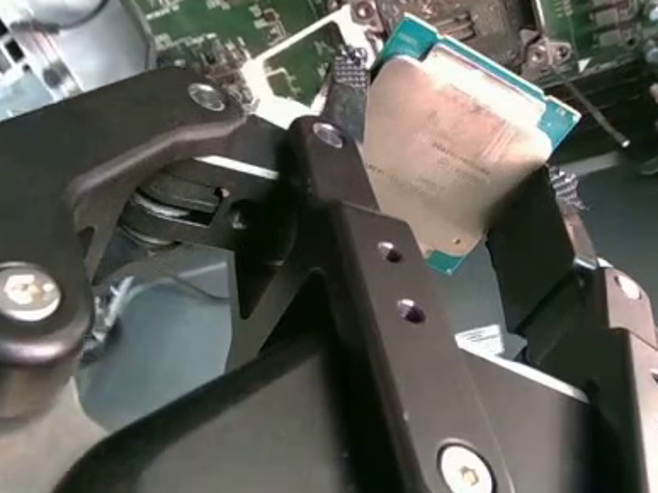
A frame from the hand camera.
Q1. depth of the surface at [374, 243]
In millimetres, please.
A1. 86

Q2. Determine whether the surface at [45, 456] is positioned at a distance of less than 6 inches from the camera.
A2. yes

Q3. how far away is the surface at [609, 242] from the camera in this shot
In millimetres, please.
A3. 299

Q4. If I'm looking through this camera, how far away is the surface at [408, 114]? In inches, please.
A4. 5.5

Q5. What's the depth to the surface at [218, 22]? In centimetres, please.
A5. 31.8

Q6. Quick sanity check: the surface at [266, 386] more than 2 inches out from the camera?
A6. yes

